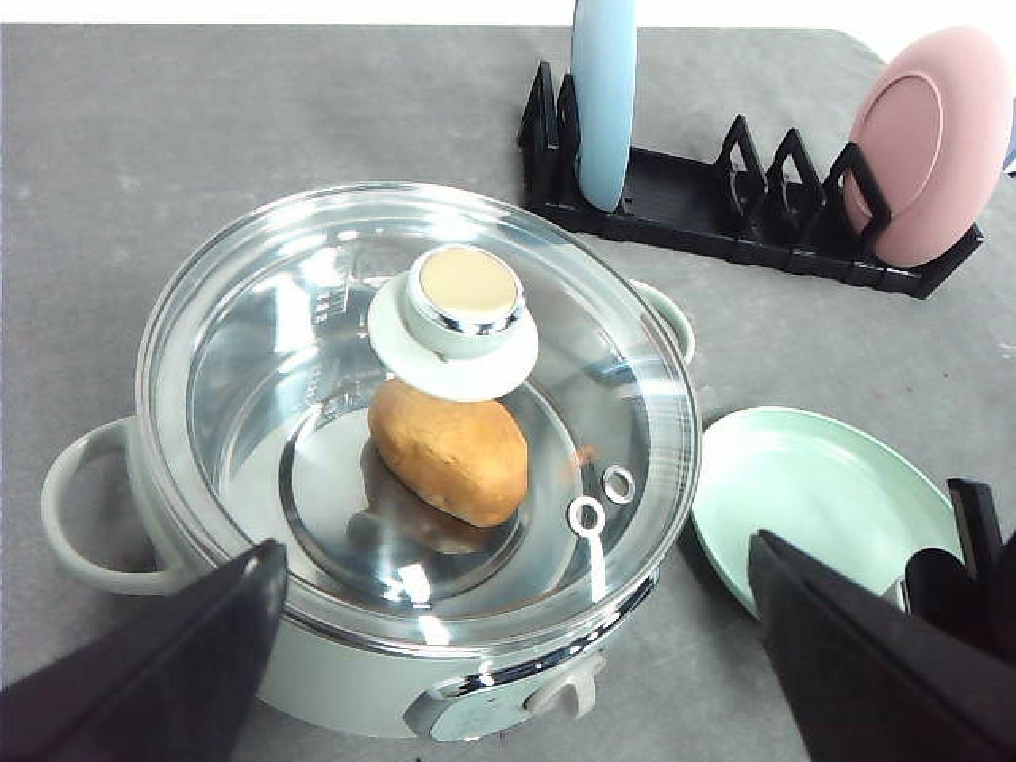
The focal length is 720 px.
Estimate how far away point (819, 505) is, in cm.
52.1
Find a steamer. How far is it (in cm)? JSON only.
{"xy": [342, 675], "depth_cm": 26.8}
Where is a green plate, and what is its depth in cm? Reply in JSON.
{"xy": [826, 500], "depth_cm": 52.4}
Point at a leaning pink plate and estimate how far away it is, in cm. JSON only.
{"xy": [935, 143], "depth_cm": 57.6}
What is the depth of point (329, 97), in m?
0.654
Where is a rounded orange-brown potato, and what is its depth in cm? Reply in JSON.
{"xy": [453, 450], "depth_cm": 34.7}
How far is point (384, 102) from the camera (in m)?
0.673
